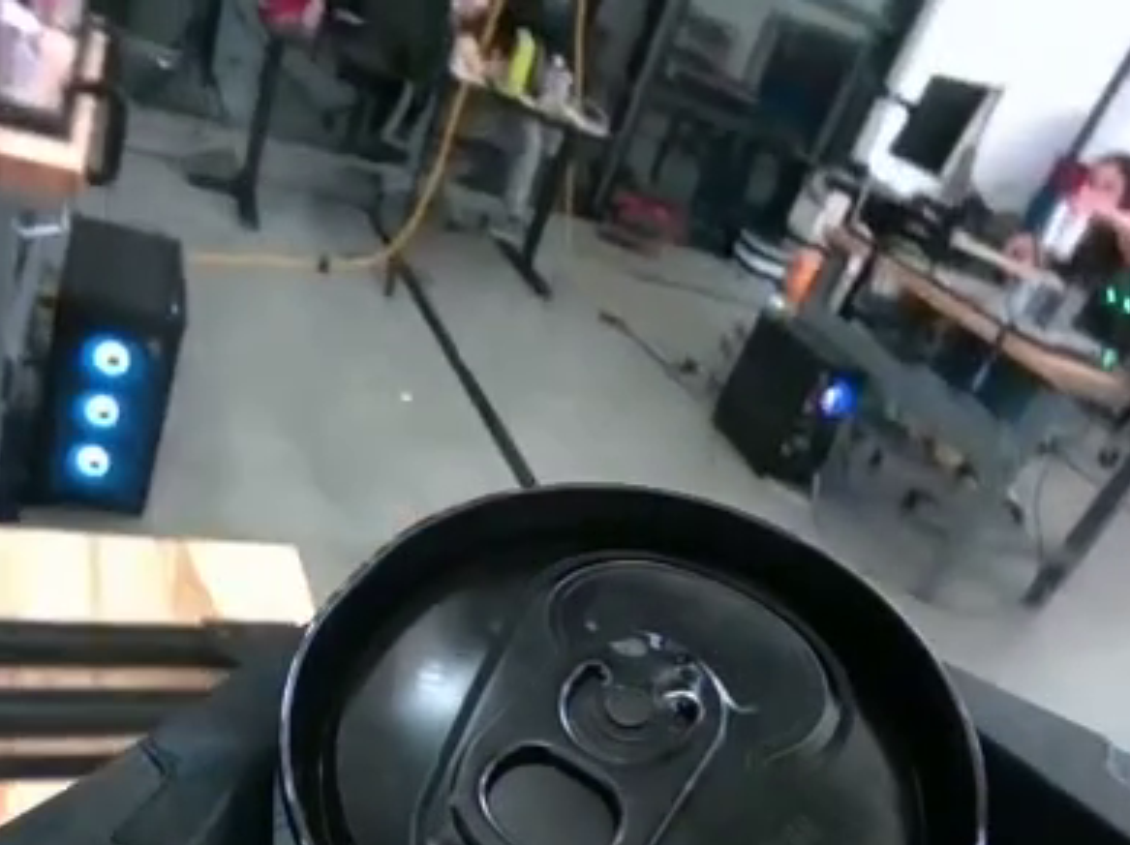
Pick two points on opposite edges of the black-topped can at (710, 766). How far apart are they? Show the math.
True span ≈ 5.7 cm
Edges: (283, 766), (980, 766)
Span in the image = 980 − 283 = 697 px
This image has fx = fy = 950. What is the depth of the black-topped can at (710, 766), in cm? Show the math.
Depth = focal length × true span / span in the image = 950 × 5.7 / 697 = 7.8 cm
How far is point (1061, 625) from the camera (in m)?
3.12
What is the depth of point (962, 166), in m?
3.48
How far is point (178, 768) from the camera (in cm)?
7.1
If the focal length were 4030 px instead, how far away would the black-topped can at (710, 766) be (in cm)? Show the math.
Depth = focal length × true span / span in the image = 4030 × 5.7 / 697 = 33.0 cm
